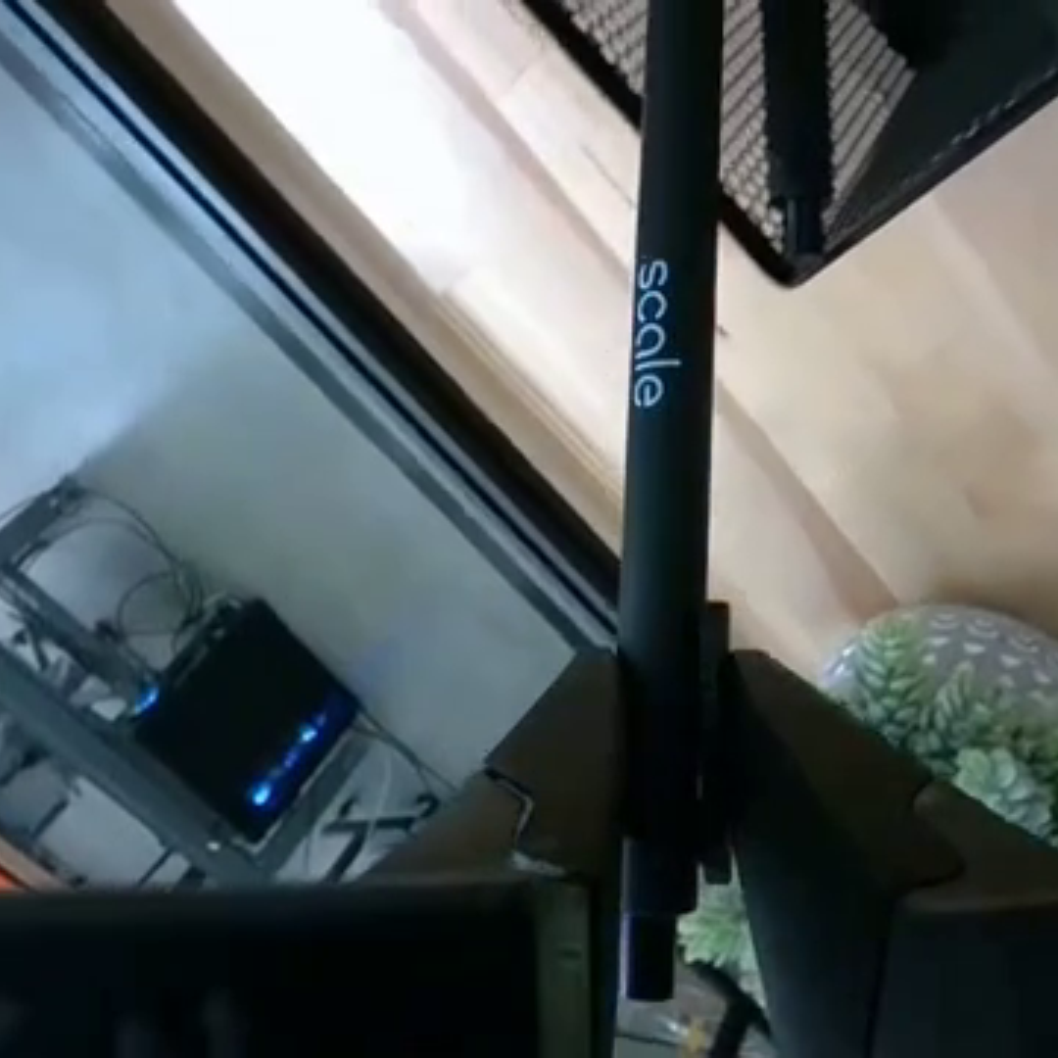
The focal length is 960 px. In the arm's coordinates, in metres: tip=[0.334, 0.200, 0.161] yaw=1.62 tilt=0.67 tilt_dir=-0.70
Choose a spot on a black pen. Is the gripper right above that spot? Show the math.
Black pen: pixel (665, 442)
Where the gripper would land: (1014, 138)
Error right in the image ~ -0.012 m
Error up in the image ~ 0.027 m (as if seen from straight overhead; perspective puts the point's pixel below the landing spot)
Image right, in the arm's axes = (cos(yaw), sin(yaw)) = (cos(1.62), sin(1.62)) = (-0.049, 0.999)
Image up, in the arm's axes = (-sin(yaw), cos(yaw)) = (-0.999, -0.049)
Move = error right * image right + error up * image up = -0.012 * (-0.049, 0.999) + 0.027 * (-0.999, -0.049) = (-0.026, -0.013) m
New position = tip + move = (0.334, 0.200) + (-0.026, -0.013) = (0.308, 0.187) m
Distance to move = sqrt((-0.026)**2 + (-0.013)**2) = 0.029 m
Lined up (within 0.02 m)? 0.029 >= 0.02, so no
